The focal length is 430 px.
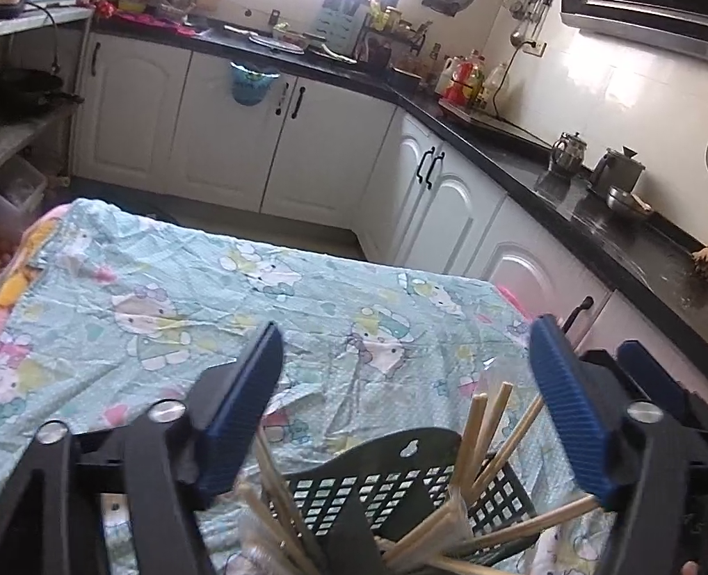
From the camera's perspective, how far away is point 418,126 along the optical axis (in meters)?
1.40

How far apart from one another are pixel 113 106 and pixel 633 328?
5.634 ft

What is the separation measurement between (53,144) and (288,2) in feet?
4.09

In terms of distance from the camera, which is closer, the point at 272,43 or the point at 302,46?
the point at 272,43

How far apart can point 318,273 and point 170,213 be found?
117.9 centimetres

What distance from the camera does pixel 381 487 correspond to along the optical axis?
0.27m

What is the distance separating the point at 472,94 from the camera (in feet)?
5.69

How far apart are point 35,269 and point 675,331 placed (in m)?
0.87

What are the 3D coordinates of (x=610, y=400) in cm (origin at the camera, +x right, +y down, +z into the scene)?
(5.6, 2.8, 8.2)

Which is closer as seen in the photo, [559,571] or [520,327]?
[559,571]

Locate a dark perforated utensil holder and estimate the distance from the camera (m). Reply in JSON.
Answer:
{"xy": [401, 504], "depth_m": 0.287}

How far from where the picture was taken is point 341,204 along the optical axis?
1803mm

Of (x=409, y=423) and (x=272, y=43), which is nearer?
(x=409, y=423)

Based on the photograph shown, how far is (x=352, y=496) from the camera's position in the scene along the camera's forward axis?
0.26 m

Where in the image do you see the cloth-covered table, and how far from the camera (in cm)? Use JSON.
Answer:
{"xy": [179, 281], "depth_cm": 51.5}

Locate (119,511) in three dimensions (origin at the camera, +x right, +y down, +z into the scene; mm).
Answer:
(-186, 182, 268)

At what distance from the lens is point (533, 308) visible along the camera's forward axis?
2.717 feet

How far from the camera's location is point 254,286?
0.56m

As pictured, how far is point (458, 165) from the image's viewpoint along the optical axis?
3.781 ft
